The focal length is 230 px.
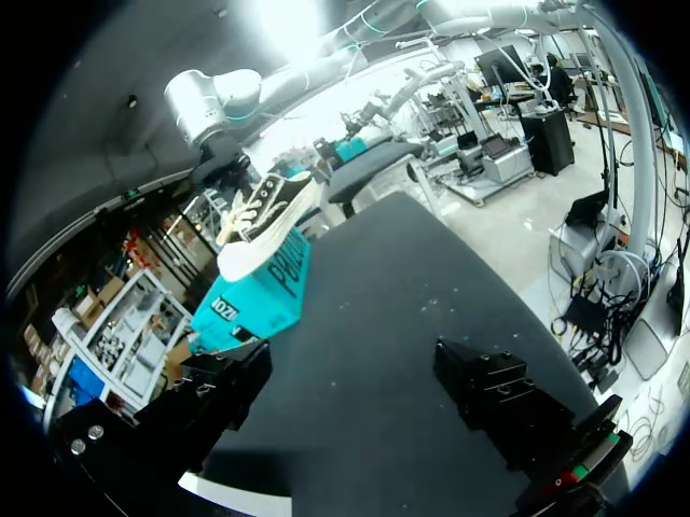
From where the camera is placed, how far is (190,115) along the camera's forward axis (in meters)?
0.271

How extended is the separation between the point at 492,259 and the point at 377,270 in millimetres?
1084

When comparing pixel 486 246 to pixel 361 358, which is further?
pixel 486 246

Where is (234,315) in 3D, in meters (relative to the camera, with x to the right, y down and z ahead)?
(-0.275, 0.117, 0.477)

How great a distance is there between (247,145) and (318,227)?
15.428 feet

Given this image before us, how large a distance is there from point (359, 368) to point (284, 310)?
24.1cm

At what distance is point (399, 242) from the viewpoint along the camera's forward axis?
51.9cm

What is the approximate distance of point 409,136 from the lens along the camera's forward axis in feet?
12.982

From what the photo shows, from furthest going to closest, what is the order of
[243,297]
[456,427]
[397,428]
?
1. [243,297]
2. [397,428]
3. [456,427]

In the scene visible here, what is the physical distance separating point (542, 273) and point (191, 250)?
446.1 cm

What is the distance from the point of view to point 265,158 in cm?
478.5

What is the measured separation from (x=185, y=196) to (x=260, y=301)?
4932mm

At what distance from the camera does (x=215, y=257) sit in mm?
3629

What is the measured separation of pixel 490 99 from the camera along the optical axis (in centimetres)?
146.6

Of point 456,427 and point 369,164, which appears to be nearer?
point 456,427

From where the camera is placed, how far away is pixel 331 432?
0.249 meters

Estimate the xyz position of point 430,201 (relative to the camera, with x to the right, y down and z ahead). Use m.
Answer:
(0.536, -0.429, 1.444)

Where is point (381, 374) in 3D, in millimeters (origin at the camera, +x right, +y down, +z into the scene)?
(41, 151, 288)

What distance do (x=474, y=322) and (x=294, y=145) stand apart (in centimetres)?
552.3

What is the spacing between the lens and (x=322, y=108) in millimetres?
4312

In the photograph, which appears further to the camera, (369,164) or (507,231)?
(369,164)

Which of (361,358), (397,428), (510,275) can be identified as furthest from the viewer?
(510,275)

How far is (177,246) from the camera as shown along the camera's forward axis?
301.0 centimetres
